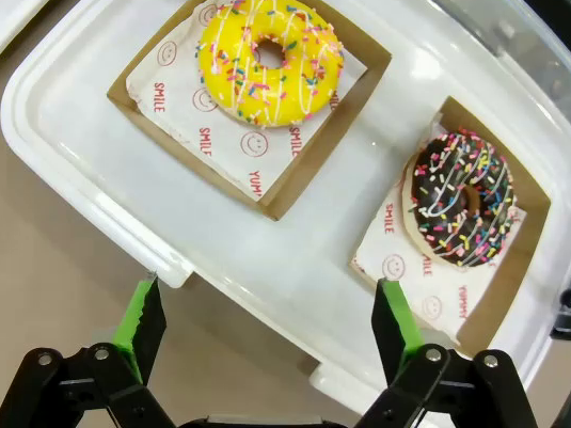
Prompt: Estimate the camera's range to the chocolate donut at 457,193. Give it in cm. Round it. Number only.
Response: 22

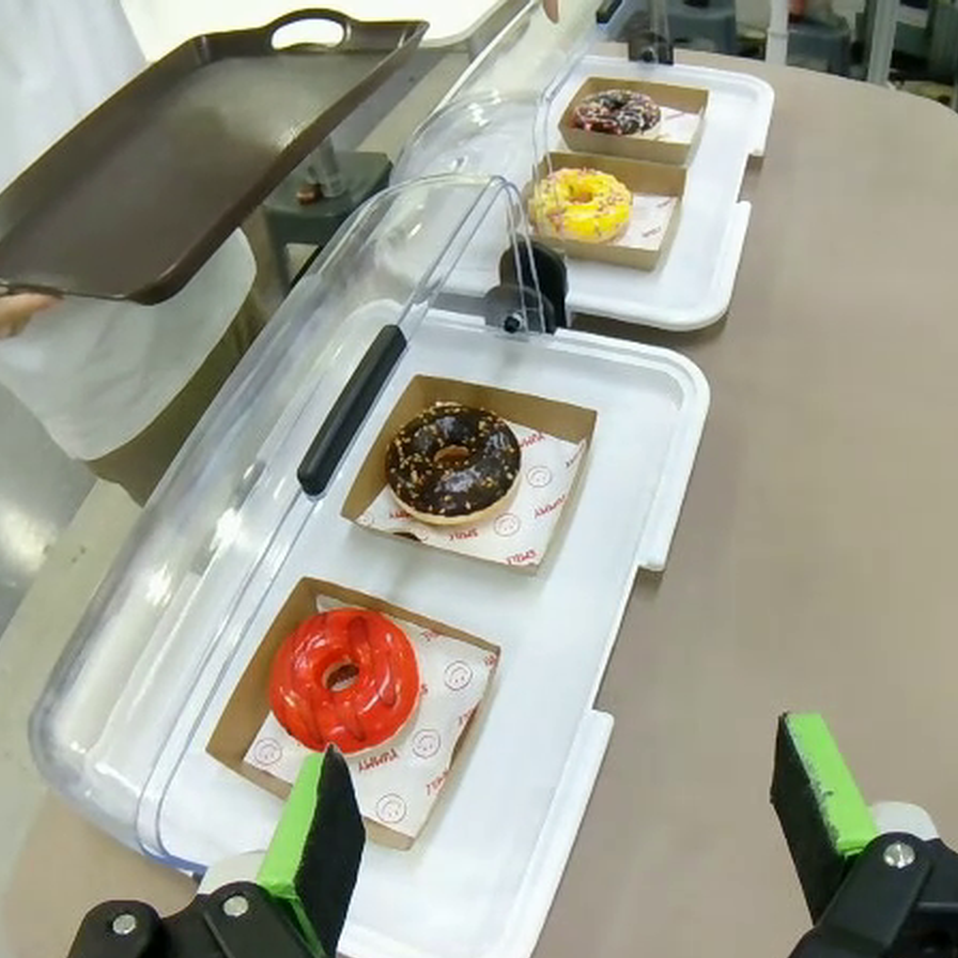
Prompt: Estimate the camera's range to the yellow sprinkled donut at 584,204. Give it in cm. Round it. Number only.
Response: 66

